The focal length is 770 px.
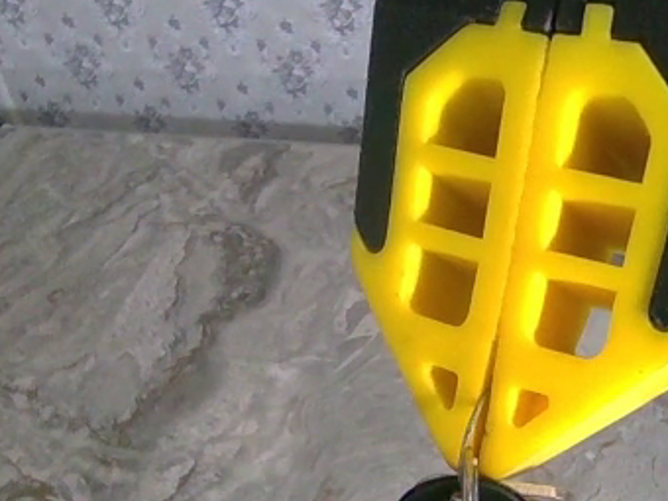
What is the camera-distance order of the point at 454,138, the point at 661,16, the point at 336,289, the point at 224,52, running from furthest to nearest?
the point at 224,52 > the point at 336,289 > the point at 454,138 > the point at 661,16

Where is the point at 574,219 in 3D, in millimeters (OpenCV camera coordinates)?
(32, -4, 99)

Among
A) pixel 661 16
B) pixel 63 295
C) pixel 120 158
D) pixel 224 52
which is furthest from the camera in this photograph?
pixel 224 52

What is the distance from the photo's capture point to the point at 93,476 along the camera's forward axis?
0.443 m

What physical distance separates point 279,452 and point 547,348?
355mm

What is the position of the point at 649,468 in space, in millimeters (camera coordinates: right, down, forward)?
(168, 117, 387)

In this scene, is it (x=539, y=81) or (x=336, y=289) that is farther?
(x=336, y=289)

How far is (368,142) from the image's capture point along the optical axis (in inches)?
4.38

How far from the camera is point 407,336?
110 mm

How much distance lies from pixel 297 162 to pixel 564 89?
612mm

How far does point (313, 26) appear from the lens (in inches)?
29.46

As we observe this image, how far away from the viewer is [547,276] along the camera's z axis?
0.320 feet

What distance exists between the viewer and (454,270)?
11.3 cm

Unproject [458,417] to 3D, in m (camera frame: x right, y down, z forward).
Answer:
(0.018, 0.023, 0.106)

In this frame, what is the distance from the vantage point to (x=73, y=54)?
0.856 meters

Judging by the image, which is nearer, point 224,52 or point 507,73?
point 507,73

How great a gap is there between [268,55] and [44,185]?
23.9 centimetres

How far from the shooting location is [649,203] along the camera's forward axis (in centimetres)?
8.9

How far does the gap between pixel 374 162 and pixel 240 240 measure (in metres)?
0.507

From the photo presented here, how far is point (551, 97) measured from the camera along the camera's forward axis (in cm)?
9.5

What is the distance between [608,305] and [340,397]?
1.224 ft

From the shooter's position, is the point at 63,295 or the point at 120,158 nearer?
the point at 63,295

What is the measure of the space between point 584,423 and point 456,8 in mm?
58
